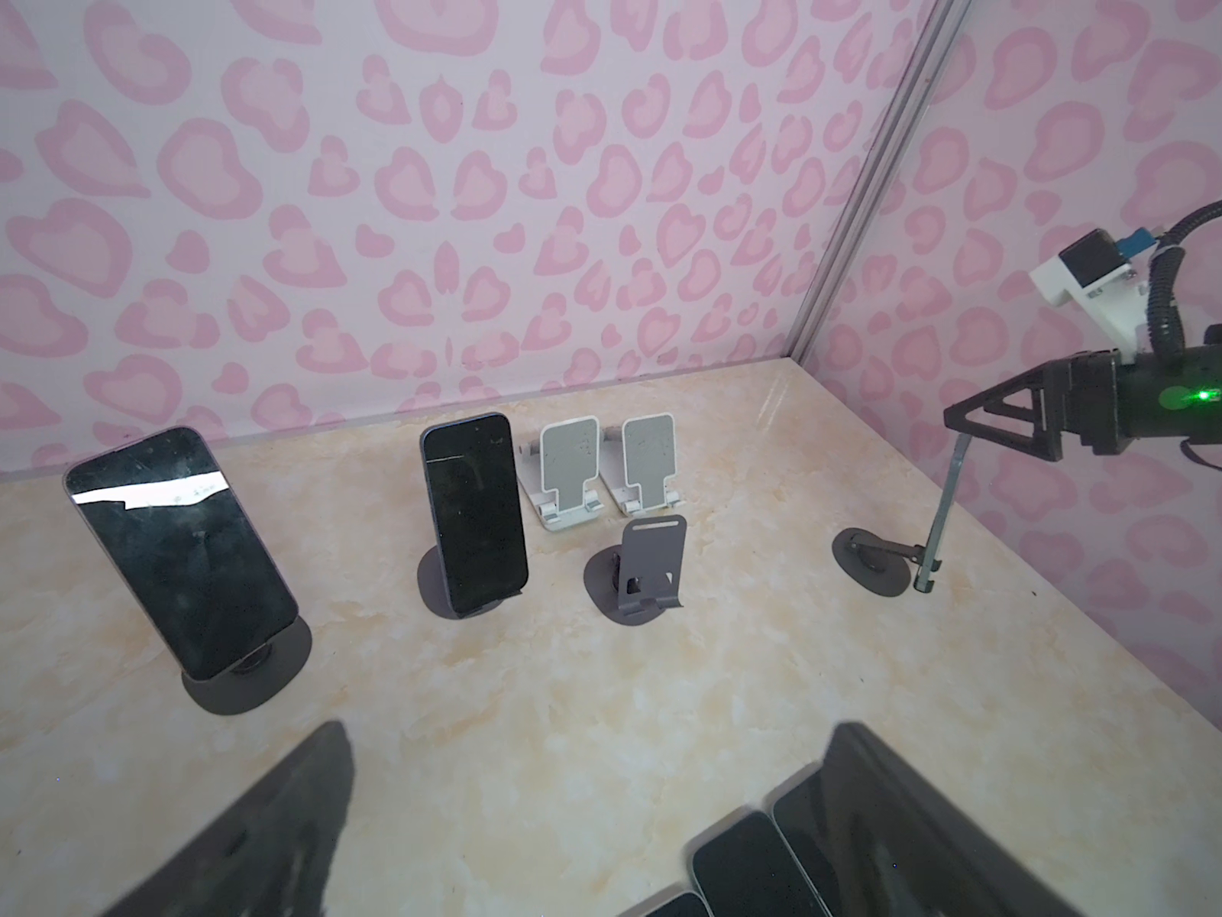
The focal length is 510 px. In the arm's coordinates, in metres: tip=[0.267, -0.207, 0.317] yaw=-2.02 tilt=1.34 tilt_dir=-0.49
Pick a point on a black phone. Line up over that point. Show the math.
Black phone: at (746, 870)
Where the gripper would land: below the image
Offset right in the image ≈ 0.162 m
Offset up in the image ≈ 0.056 m
Image right, in the arm's axes = (cos(yaw), sin(yaw)) = (cos(-2.02), sin(-2.02)) = (-0.434, -0.901)
Image up, in the arm's axes = (-sin(yaw), cos(yaw)) = (0.901, -0.434)
Move = offset right × image right + offset up × image up = 0.162 × (-0.434, -0.901) + 0.056 × (0.901, -0.434) = (-0.020, -0.170) m
Target = tip + move = (0.267, -0.207) + (-0.020, -0.170) = (0.247, -0.377) m
Length of the move = √((-0.020)² + (-0.170)²) = 0.171 m
Lined up to begin with (within 0.02 m)? 0.171 ≥ 0.02, so no
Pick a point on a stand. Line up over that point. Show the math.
Stand: at (227, 695)
Where the gripper would land: below the image
Offset right in the image ≈ -0.212 m
Offset up in the image ≈ 0.147 m
Image right, in the arm's axes = (cos(yaw), sin(yaw)) = (cos(-2.02), sin(-2.02)) = (-0.434, -0.901)
Image up, in the arm's axes = (-sin(yaw), cos(yaw)) = (0.901, -0.434)
Move = offset right × image right + offset up × image up = -0.212 × (-0.434, -0.901) + 0.147 × (0.901, -0.434) = (0.224, 0.127) m
Target = tip + move = (0.267, -0.207) + (0.224, 0.127) = (0.491, -0.080) m
Length of the move = √(0.224² + 0.127²) = 0.257 m
Lined up to begin with (within 0.02 m)? 0.257 ≥ 0.02, so no
